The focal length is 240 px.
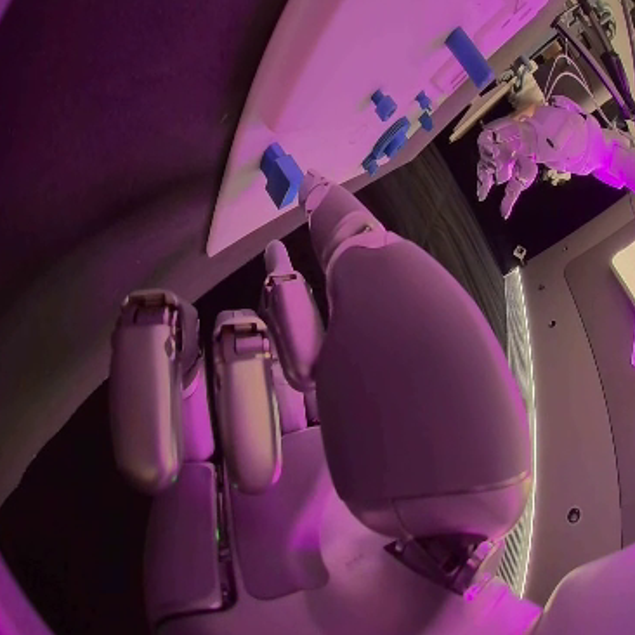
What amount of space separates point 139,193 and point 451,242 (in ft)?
6.12

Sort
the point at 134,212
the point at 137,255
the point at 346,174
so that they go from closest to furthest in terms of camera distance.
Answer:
the point at 134,212
the point at 137,255
the point at 346,174

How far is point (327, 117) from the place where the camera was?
0.10 m

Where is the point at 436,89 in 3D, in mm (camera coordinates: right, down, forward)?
(145, -228, 210)

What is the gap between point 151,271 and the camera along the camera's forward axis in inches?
5.16

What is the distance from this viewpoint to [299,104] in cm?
8.3

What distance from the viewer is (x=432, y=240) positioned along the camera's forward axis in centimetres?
130.3

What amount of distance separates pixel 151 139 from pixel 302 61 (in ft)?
0.20

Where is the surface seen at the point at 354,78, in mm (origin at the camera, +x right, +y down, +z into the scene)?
(16, -94, 89)

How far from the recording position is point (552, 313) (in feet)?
5.06

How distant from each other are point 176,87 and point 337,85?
0.07 metres

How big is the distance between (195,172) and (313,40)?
7.4 cm

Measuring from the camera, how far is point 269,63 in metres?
0.07

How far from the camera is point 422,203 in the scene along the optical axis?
1.37 m

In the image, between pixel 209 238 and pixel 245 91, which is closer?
pixel 245 91

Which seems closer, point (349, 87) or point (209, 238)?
point (349, 87)

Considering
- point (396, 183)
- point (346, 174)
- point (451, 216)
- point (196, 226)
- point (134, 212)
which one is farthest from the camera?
point (451, 216)

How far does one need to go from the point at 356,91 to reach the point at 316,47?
0.167ft

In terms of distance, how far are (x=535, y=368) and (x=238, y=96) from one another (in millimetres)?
2350

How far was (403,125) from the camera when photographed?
232mm

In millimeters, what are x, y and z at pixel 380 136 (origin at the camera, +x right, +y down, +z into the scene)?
(74, -174, 239)

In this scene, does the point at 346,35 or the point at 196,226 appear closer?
the point at 346,35

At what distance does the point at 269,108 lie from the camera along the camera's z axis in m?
0.08
